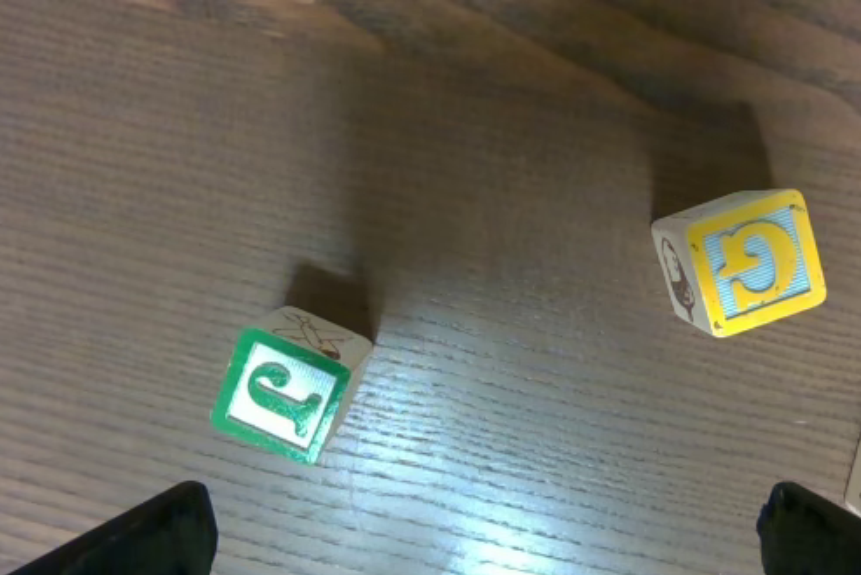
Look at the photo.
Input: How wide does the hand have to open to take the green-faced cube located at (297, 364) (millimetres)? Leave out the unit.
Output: 31
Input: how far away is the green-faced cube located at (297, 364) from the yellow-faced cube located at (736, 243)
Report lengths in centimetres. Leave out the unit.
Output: 11
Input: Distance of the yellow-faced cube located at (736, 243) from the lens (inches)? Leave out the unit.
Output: 5
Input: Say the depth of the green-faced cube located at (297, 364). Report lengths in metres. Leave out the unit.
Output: 0.14
